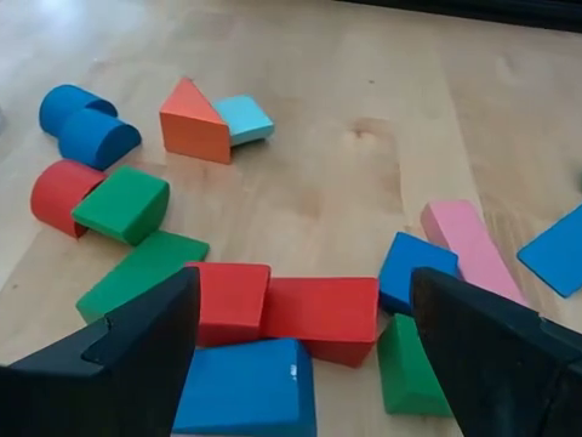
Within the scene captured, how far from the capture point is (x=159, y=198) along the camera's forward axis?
191 millimetres

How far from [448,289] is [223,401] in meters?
0.09

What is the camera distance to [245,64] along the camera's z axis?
31.7 centimetres

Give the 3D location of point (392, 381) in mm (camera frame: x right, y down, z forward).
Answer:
(39, 63, 152)

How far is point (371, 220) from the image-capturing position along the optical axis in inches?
8.68

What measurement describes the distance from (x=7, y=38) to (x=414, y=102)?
0.33 metres

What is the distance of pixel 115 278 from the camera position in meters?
0.16

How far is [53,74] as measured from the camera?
0.28m

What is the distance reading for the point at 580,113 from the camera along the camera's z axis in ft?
1.05

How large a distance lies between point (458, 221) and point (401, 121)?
10.6 cm

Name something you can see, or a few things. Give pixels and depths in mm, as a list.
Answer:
- blue block (243, 387): 136 mm

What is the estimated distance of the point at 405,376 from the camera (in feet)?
0.47

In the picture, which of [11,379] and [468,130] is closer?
[11,379]

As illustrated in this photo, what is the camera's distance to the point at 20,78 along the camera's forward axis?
0.896ft

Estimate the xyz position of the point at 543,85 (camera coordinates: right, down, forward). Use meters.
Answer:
(0.213, -0.112, 0.344)

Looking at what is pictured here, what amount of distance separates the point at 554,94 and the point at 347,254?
10.26 inches

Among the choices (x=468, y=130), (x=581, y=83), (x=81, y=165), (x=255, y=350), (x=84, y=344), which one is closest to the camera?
(x=84, y=344)

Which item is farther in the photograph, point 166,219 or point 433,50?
point 433,50
